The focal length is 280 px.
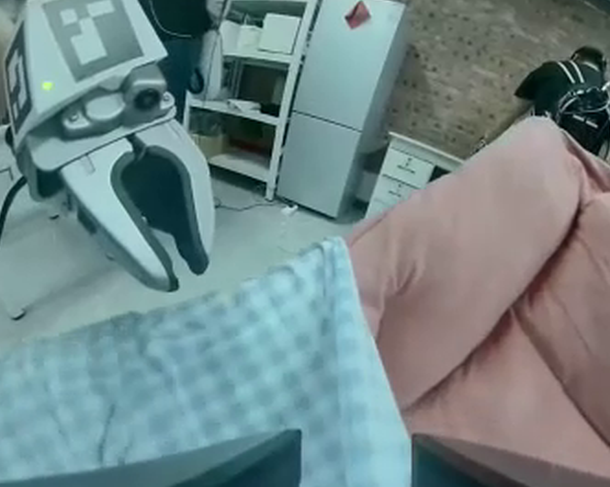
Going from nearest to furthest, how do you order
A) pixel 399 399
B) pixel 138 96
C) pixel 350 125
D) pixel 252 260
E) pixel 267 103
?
pixel 138 96, pixel 399 399, pixel 252 260, pixel 350 125, pixel 267 103

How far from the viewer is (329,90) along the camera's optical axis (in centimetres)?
170.8

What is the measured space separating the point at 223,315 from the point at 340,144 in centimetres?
176.3

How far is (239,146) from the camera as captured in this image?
251.1 centimetres

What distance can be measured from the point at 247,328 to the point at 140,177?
14.0 centimetres

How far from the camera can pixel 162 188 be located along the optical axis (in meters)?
0.21

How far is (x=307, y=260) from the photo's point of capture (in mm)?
247

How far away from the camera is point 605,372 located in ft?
0.47

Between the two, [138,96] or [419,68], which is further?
[419,68]

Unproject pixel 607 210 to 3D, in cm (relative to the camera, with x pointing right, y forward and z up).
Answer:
(30.5, 18.8, 5.2)

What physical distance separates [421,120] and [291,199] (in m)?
1.18

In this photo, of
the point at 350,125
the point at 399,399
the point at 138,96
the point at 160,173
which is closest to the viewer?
the point at 138,96

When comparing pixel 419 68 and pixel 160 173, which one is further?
pixel 419 68

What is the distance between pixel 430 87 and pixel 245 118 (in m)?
1.51

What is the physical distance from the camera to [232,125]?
2448 millimetres

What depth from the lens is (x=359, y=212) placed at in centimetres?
231.3

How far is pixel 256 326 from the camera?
0.696 ft

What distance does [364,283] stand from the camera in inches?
9.20

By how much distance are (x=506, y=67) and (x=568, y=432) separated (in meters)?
2.35

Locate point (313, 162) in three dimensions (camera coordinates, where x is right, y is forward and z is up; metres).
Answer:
(0.048, 1.939, 0.559)

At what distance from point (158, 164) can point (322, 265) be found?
14.9cm

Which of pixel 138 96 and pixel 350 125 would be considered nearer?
pixel 138 96

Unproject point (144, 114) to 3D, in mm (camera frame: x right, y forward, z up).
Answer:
(-105, 171, 85)
